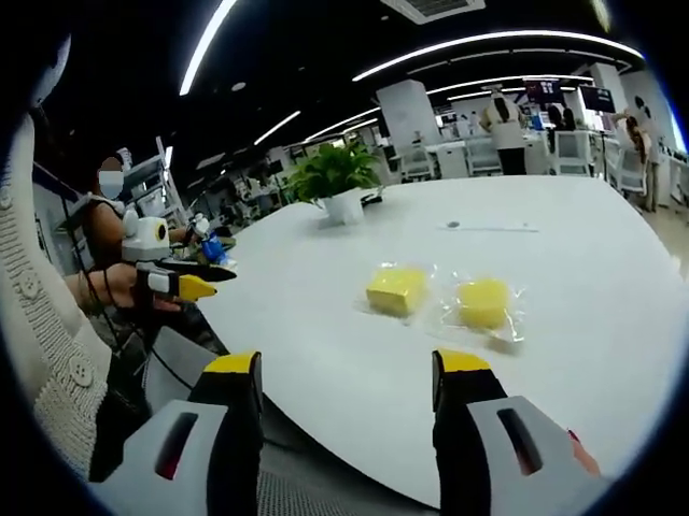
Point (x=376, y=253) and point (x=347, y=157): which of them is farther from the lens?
point (x=347, y=157)
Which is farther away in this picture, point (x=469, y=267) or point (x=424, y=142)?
point (x=424, y=142)
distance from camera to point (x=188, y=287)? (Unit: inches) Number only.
9
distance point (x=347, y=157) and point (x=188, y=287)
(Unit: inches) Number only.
28
